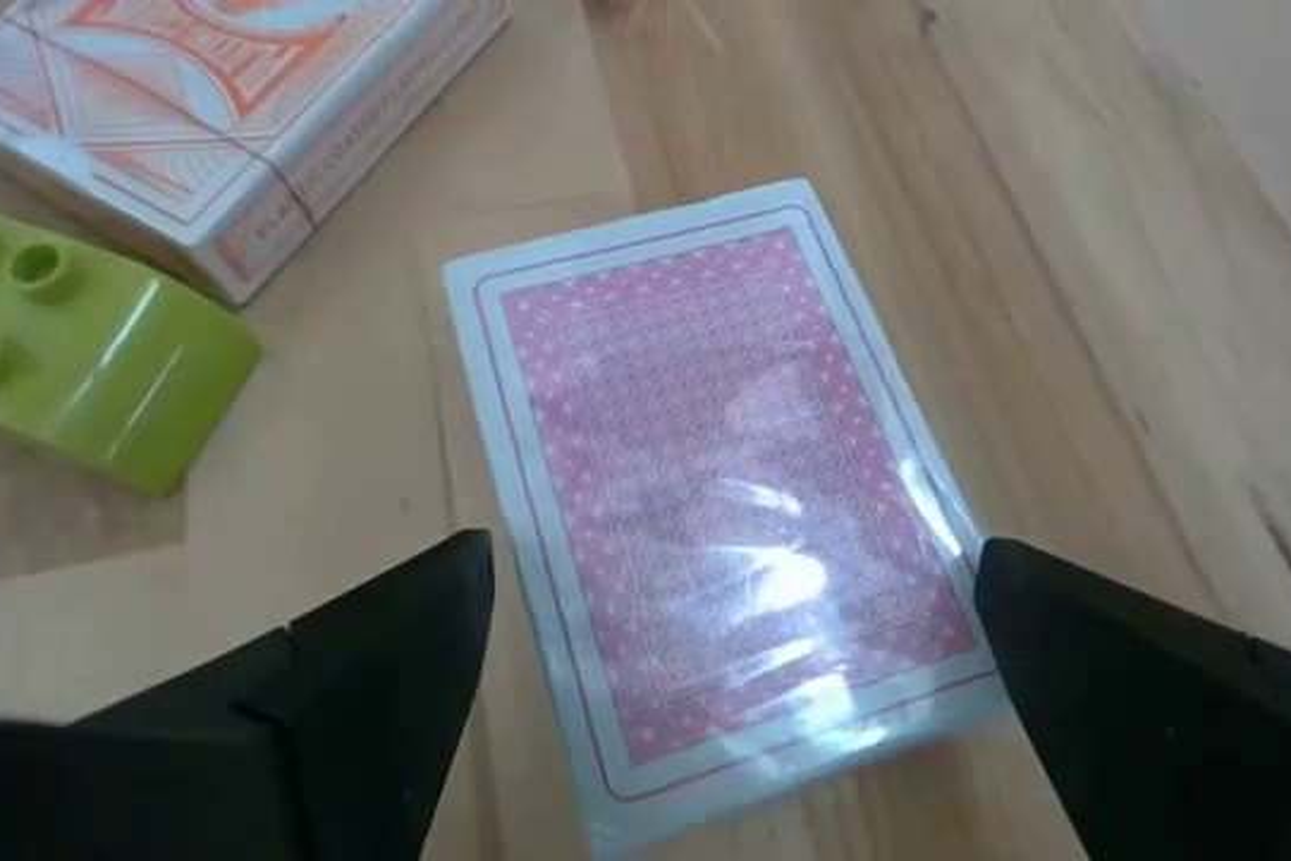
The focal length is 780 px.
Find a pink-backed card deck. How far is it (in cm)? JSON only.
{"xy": [749, 541], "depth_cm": 12.8}
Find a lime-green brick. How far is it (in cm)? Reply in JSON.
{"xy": [63, 345], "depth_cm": 11.8}
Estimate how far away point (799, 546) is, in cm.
12.8
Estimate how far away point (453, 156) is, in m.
0.16
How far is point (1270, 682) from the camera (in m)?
0.07
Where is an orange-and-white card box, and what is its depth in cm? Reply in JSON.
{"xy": [206, 111], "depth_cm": 13.7}
